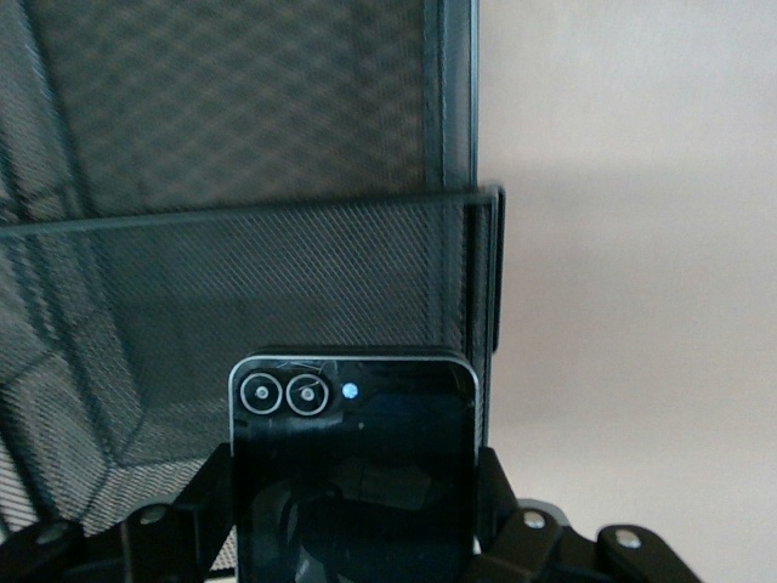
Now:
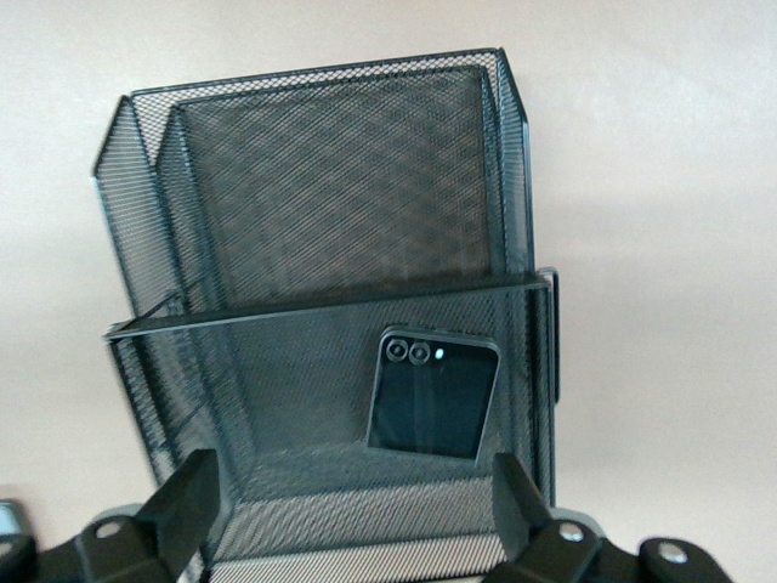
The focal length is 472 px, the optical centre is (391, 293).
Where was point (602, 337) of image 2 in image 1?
[545, 283]
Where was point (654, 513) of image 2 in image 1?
[583, 469]
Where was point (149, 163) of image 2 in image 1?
out of view
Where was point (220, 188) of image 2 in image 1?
[80, 71]
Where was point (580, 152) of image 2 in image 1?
[536, 62]
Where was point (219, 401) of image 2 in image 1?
[84, 346]
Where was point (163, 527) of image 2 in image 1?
on the gripper
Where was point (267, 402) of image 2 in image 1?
[155, 350]
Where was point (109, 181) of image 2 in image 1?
out of view
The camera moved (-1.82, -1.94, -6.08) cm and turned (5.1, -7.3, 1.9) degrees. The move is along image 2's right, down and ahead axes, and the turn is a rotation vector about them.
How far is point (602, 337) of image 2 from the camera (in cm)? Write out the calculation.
In image 1: (545, 283)
Lens distortion: small
Without the rotation = (545, 283) rotated by (-5.1, 7.3, -1.9) degrees = (615, 319)
Disparity in y = 319 - 337 = -18 px
Pixels from centre = 319 - 293 = 26 px
Depth = (focal length * move down - pixels from centre * move ahead) / disparity = (472 * (-1.94) - 26 * (-6.08)) / (-18) = (-915.68 - (-158.08)) / (-18) = -757.6 / (-18) = 42.1 cm
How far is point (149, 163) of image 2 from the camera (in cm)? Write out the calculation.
In image 1: out of view, so can't triangulate
Depth by eye: about 31.5 cm
